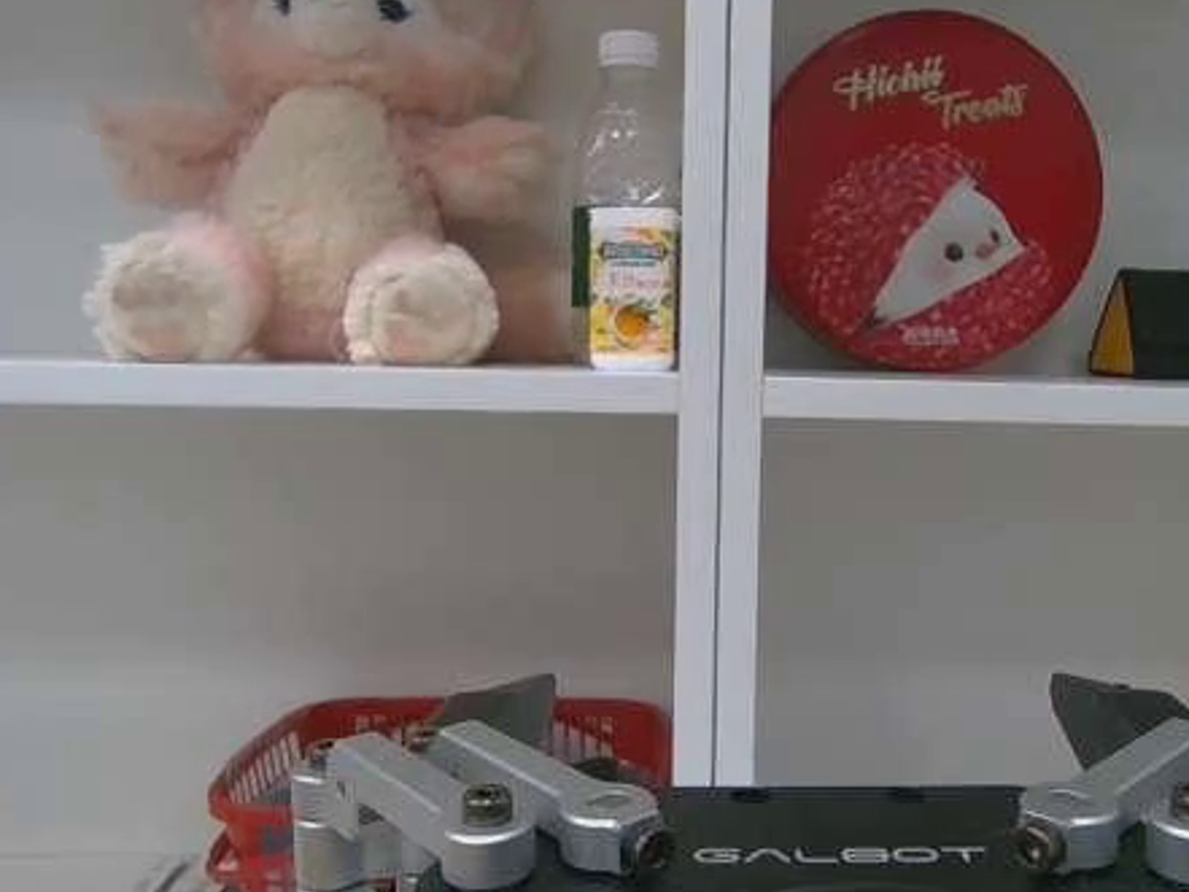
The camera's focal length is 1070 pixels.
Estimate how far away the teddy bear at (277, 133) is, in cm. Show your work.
Physical size ~ 24.3 cm
Edge pixels: (99, 130), (546, 139)
Apparent size = sqrt((546 - 99)**2 + (139 - 130)**2) = 447 px
Distance = focal length * physical size / apparent size = 1070 * 24.3 / 447 = 58.2 cm
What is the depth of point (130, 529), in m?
0.705
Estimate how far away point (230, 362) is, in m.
0.520
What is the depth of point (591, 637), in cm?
73.3
